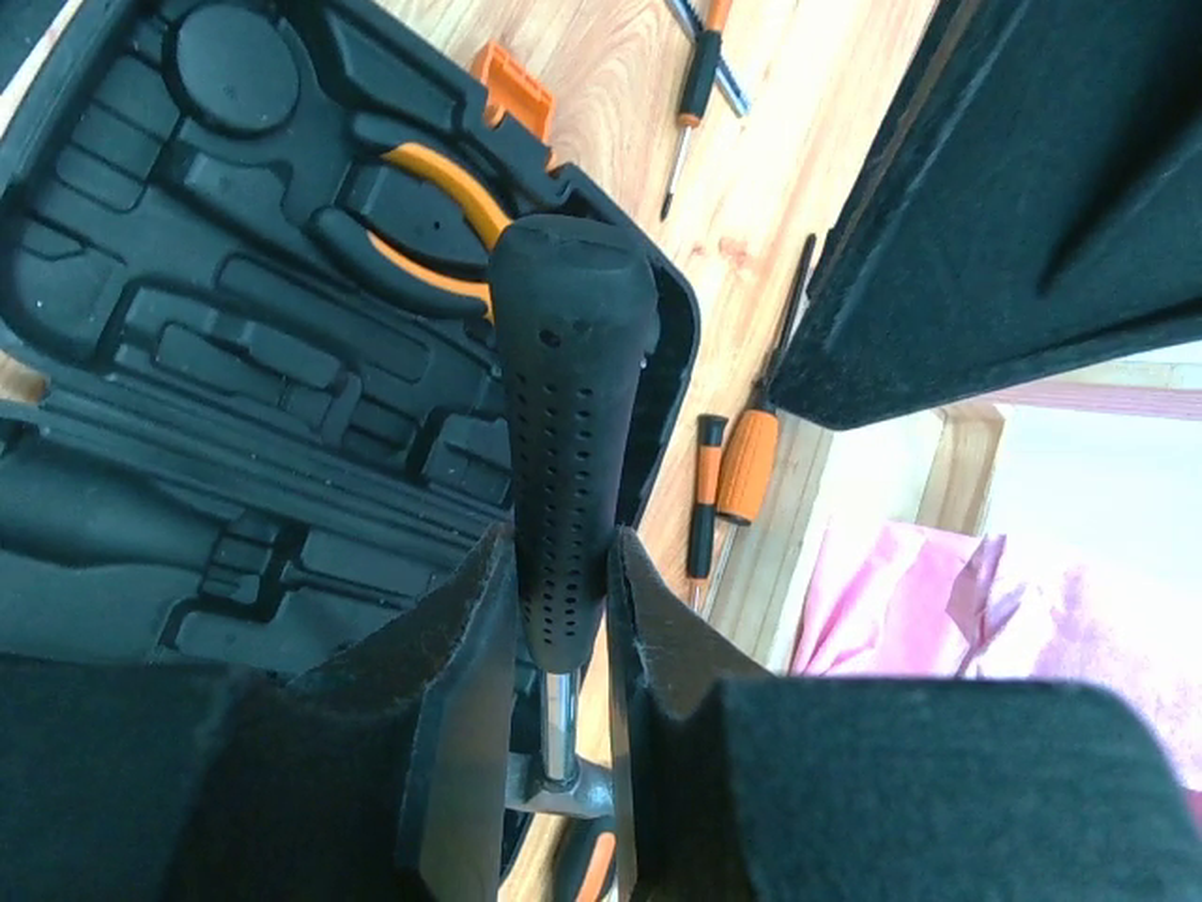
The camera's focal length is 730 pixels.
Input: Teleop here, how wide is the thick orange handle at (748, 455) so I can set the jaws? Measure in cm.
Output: 2.7
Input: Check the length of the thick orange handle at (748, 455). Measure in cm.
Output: 6.5
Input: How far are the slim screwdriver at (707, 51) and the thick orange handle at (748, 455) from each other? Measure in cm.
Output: 20.8
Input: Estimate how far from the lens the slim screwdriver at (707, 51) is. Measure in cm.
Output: 35.8
